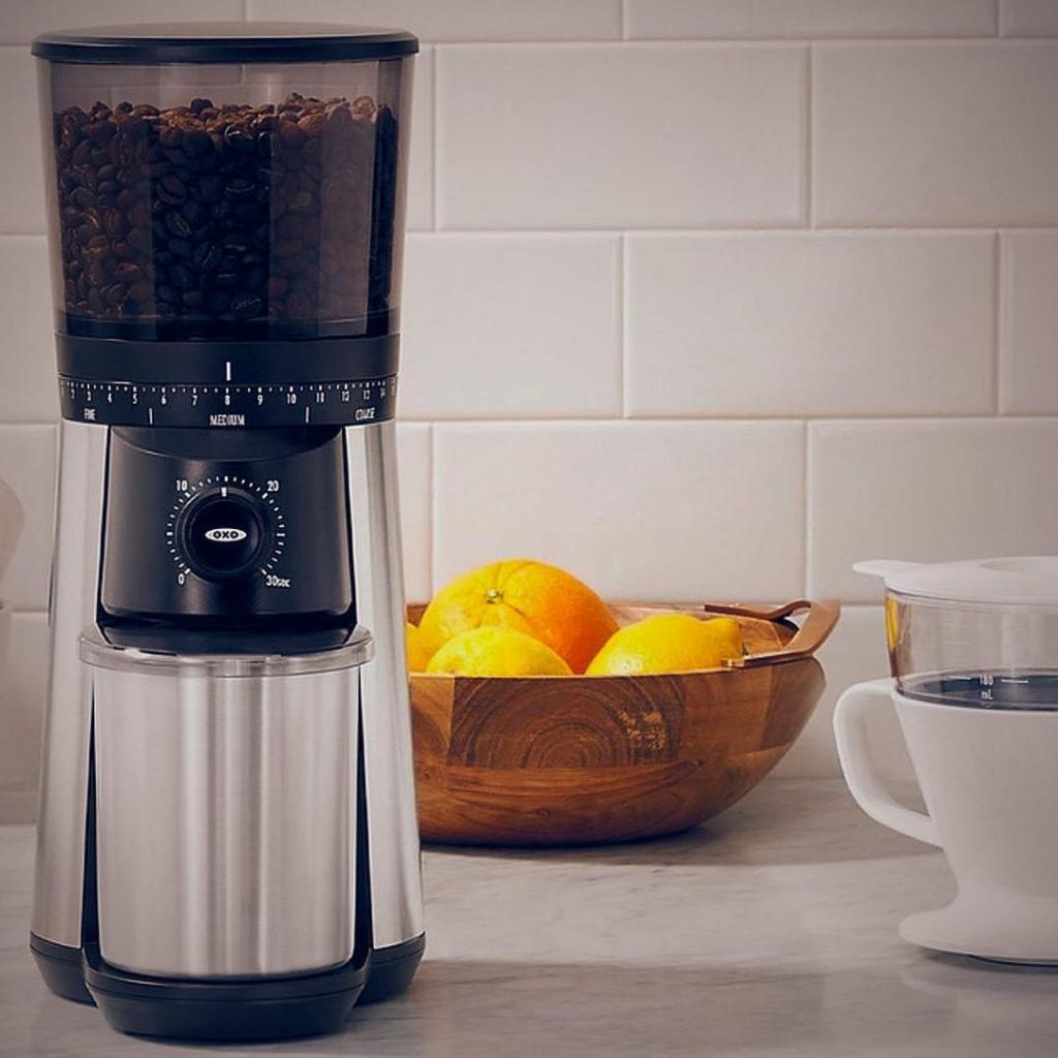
How far away does the wooden fruit bowl near column 612, row 740 sit from the point where this was shot? Around 148 cm.
How wide is the coffee grinder near column 223, row 527, so I know how far to open the claw? It measures about 13 cm.
How far apart, point to point, are the lemon near column 668, row 646 and the black hopper lid near column 223, row 44? About 43 cm, straight-line.
Say the depth of the orange near column 523, row 610. Roughly 157 cm.
